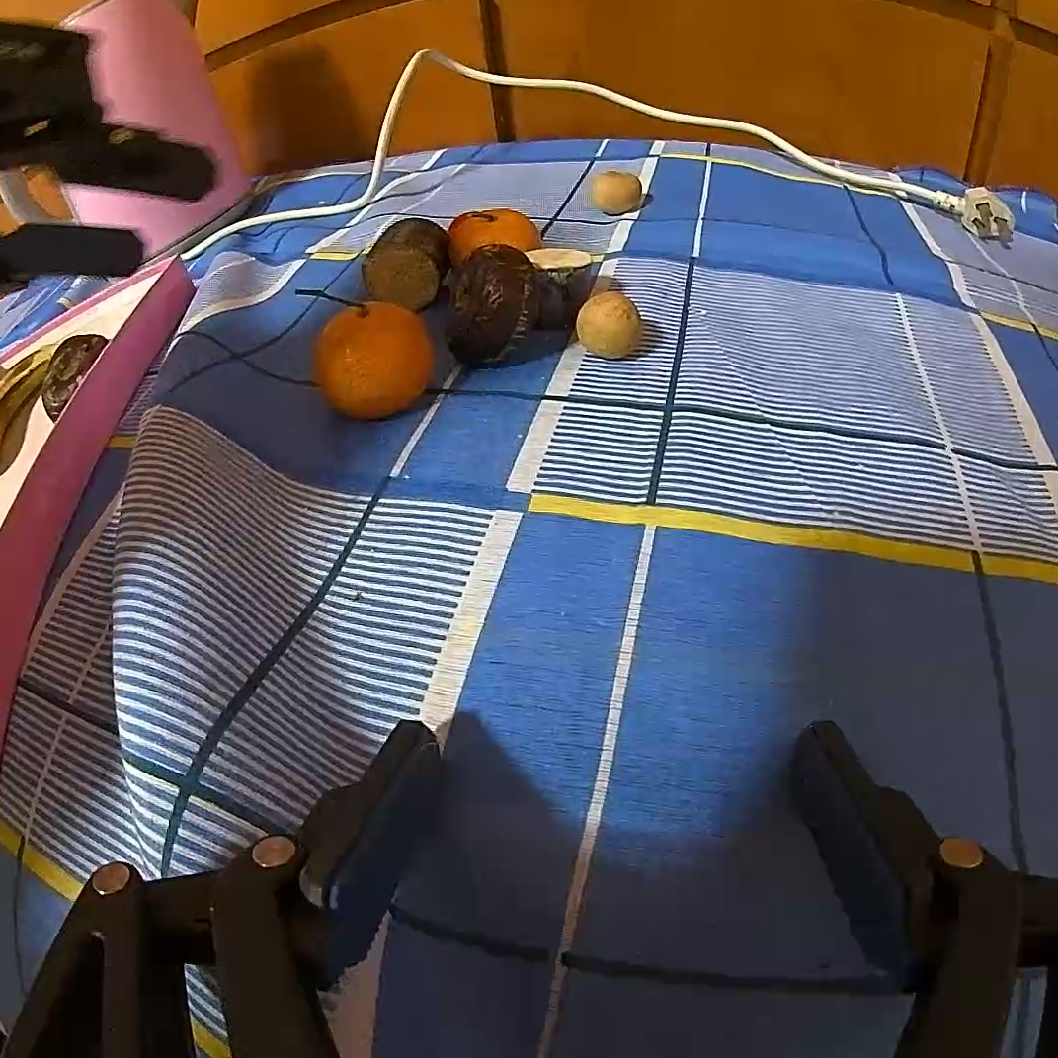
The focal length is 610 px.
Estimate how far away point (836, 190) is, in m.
0.311
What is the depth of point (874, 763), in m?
0.113
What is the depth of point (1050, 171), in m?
0.315
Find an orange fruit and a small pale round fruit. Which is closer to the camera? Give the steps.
Orange fruit: at (372, 354), depth ≈ 16.6 cm
Small pale round fruit: at (609, 327), depth ≈ 18.9 cm
Compare the depths: 16.6 < 18.9
Answer: orange fruit
